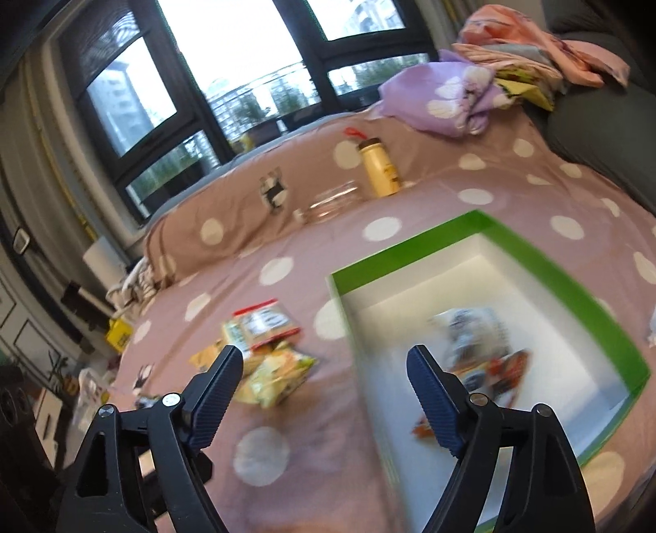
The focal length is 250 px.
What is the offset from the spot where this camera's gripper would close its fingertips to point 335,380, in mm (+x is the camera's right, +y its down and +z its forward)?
(9, 70, 126)

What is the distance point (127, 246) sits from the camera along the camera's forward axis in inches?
42.97

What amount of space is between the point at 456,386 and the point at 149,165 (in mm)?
1489

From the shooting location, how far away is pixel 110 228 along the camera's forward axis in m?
1.007

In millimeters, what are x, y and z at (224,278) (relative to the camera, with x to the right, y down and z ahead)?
(-221, -3, 522)

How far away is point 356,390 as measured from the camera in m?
0.237

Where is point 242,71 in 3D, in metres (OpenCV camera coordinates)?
(-0.421, -1.047, 0.892)

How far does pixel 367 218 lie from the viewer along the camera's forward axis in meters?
0.480

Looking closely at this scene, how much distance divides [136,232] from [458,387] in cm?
156.2

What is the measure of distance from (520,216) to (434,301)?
0.240 m

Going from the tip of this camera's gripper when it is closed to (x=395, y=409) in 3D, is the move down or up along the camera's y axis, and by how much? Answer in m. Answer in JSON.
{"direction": "down", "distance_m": 0.083}

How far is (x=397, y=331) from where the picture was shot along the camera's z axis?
0.884ft

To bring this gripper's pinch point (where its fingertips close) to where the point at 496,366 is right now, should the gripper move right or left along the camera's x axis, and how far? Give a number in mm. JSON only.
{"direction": "right", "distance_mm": 119}

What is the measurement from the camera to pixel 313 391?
0.835ft

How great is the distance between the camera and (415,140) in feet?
1.645

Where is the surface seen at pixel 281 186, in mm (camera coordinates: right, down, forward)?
(-110, -228, 583)

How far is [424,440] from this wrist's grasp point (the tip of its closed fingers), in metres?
0.136

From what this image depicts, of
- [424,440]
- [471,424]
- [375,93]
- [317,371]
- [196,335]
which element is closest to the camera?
[471,424]

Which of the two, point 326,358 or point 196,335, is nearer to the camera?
point 326,358

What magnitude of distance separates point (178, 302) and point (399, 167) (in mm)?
616

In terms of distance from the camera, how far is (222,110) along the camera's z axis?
39.00 inches

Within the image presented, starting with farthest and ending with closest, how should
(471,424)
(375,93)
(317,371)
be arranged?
(375,93) → (317,371) → (471,424)

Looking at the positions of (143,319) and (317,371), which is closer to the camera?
(317,371)

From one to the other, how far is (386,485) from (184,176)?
147.3cm

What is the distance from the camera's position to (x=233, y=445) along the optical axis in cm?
23.0

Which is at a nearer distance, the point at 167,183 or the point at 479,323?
the point at 479,323

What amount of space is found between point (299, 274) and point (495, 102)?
0.596 m
